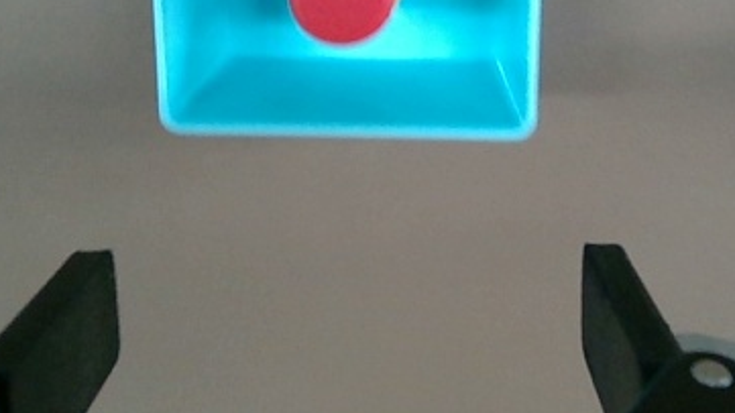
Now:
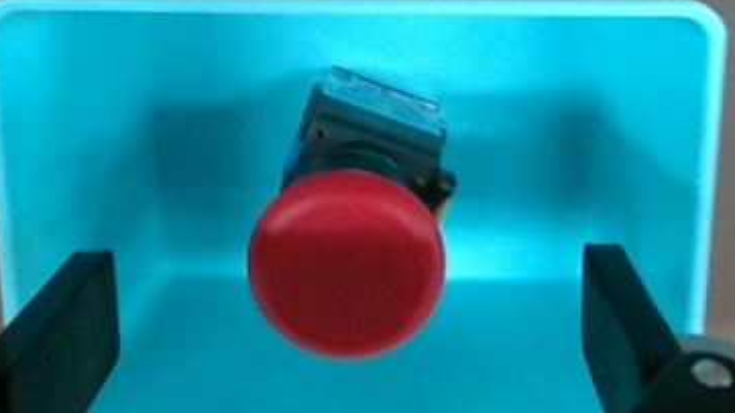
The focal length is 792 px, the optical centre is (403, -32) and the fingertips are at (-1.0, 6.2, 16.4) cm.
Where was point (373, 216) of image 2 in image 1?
out of view
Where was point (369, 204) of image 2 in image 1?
out of view
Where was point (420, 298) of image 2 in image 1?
[379, 10]
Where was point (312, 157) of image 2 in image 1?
out of view
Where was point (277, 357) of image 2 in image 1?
[301, 89]
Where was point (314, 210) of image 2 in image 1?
out of view
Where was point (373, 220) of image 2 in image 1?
out of view
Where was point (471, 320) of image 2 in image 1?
[421, 77]
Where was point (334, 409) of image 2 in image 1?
[335, 107]
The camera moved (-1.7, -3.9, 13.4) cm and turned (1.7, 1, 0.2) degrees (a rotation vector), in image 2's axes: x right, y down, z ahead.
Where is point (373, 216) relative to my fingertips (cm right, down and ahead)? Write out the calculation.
Match in image 1: out of view, so can't triangulate
Depth ≈ 15.1 cm
Right of the camera = (x − centre x) × depth ÷ focal length = (373 − 403) × 15.1 ÷ 792 = -0.6 cm
Down from the camera = (y − centre y) × depth ÷ focal length = (216 − (-32)) × 15.1 ÷ 792 = 4.7 cm
Offset = (right, down, depth) − fingertips = (-0.6, 4.7, 15.1) − (-1.0, 6.2, 16.4) = (0.4, -1.5, -1.3) cm
Between the fingers? maybe
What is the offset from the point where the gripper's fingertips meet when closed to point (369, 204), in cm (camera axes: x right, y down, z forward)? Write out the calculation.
Match in image 1: out of view, so can't triangulate
Depth ≈ 15.1 cm
Right of the camera = (x − centre x) × depth ÷ focal length = (369 − 403) × 15.1 ÷ 792 = -0.6 cm
Down from the camera = (y − centre y) × depth ÷ focal length = (204 − (-32)) × 15.1 ÷ 792 = 4.5 cm
Offset = (right, down, depth) − fingertips = (-0.6, 4.5, 15.1) − (-1.0, 6.2, 16.4) = (0.4, -1.7, -1.3) cm
Between the fingers? maybe
